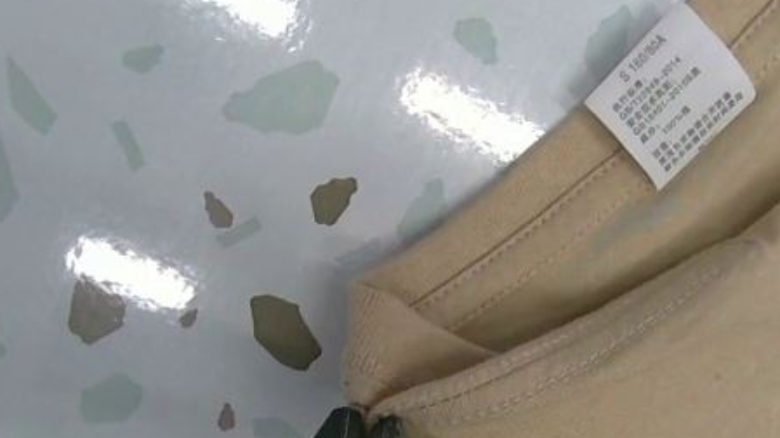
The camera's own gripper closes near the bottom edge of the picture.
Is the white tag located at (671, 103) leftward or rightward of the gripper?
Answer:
Right
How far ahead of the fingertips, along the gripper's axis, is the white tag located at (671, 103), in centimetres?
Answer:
5.8cm
